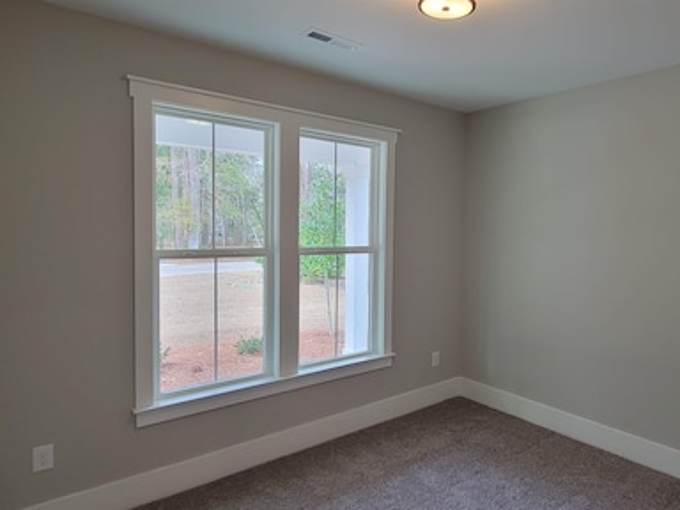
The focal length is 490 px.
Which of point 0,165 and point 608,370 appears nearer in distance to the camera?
point 0,165

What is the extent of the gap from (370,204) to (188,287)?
54.9 inches

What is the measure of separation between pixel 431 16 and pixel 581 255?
187 cm

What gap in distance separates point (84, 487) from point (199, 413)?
588mm

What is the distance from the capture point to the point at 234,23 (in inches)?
99.3

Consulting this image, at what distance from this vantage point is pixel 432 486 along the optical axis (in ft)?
8.95

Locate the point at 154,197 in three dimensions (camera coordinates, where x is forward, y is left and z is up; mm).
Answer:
(2784, 940, 301)

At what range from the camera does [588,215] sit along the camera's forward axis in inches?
121

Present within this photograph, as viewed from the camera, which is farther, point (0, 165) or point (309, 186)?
point (309, 186)

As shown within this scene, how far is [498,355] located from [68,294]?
9.40 ft

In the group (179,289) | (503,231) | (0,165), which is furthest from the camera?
(503,231)

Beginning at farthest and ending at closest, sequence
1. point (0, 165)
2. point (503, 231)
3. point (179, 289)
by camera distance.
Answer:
point (503, 231) > point (179, 289) > point (0, 165)

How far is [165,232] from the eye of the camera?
2.88 metres

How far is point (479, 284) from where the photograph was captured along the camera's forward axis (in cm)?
395

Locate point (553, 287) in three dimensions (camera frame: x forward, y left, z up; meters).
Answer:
(3.33, -1.54, -0.24)

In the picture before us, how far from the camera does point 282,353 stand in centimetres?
320

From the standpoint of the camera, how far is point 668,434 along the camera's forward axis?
2.65 meters

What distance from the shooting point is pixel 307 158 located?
3.35 meters

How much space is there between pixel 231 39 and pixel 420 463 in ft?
8.72

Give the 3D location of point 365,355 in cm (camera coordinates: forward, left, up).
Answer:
(367, -21, -74)

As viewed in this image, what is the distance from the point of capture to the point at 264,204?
3.18m

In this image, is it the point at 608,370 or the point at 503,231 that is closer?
the point at 608,370

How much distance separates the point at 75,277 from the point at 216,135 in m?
1.04
